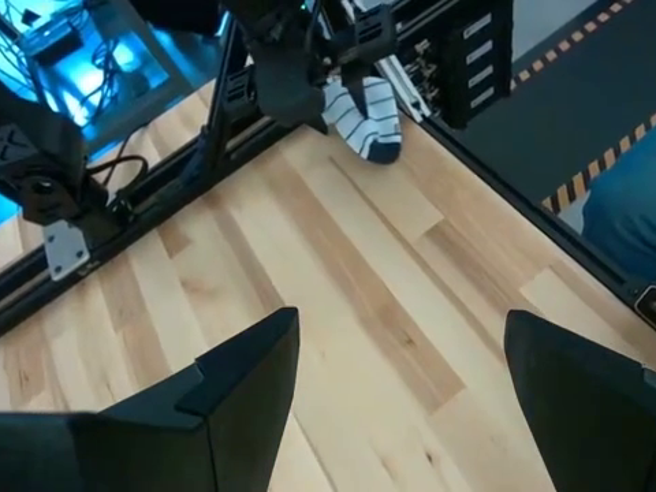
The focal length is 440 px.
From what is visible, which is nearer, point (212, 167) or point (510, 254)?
point (510, 254)

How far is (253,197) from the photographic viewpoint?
0.526 metres

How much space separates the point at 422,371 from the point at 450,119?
0.451 metres

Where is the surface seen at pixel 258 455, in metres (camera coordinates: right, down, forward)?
(-0.012, 0.037, 0.078)

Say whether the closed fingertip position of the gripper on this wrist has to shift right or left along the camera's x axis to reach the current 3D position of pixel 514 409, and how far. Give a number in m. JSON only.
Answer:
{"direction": "right", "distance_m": 0.125}

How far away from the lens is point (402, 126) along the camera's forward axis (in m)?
0.500

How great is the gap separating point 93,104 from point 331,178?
7.000 feet

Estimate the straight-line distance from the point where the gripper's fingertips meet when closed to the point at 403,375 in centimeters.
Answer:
28.0

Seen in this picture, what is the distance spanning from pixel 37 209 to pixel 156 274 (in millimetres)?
131

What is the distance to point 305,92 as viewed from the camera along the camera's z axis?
366 mm

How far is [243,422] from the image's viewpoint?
7.0 centimetres

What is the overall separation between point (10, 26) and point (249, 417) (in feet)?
10.612

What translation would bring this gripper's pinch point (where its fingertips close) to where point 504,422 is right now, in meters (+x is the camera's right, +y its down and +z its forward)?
(0.116, 0.115, 0.217)

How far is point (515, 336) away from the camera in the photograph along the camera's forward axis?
0.313 ft

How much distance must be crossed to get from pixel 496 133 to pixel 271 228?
1175mm

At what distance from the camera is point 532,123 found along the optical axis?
4.596ft

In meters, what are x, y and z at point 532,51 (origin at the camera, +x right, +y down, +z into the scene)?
(0.745, -0.711, 1.553)

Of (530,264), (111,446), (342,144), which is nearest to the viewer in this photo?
(111,446)

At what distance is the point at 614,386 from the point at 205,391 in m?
0.061

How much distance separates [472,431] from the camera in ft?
1.085

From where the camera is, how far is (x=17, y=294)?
0.565 m

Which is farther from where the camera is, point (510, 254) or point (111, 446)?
point (510, 254)

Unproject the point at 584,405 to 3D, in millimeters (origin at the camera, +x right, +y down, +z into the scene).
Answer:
(43, 27, 70)

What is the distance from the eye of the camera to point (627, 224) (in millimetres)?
615

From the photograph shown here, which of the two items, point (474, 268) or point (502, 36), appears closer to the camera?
point (474, 268)

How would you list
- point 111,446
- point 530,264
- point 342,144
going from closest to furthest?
point 111,446 → point 530,264 → point 342,144

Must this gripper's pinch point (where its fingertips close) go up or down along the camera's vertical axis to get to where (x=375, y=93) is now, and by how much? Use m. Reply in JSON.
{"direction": "up", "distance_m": 0.187}
